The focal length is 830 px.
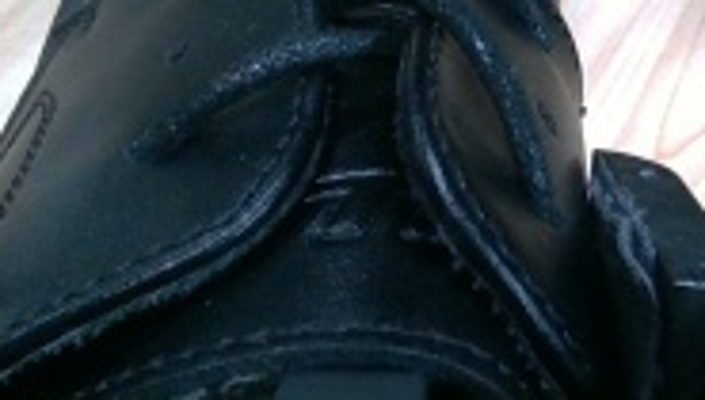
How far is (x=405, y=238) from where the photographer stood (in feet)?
0.248

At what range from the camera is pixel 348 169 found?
0.079m

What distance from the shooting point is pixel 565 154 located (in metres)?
0.090

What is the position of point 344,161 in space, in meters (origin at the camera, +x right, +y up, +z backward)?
(0.000, 0.004, -0.079)

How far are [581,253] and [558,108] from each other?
20 millimetres

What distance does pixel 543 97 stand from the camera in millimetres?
91

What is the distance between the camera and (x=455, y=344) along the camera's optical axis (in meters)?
0.070

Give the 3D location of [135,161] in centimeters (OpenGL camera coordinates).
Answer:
(-2.0, 0.4, -8.2)

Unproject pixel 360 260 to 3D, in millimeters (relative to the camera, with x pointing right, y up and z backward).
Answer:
(1, -5, -74)

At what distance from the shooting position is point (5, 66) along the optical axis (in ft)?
0.619

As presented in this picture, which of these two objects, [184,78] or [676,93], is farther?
[676,93]

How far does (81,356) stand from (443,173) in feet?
0.113

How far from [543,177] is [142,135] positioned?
3.9cm

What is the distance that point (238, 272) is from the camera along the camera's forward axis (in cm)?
7.4

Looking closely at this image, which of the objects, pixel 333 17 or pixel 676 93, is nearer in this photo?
pixel 333 17

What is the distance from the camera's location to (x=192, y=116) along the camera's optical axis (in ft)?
0.268

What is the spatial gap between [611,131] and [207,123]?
0.151 meters

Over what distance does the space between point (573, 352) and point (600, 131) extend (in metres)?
0.146

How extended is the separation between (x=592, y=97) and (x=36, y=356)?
0.170m

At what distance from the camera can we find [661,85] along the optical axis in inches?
8.51
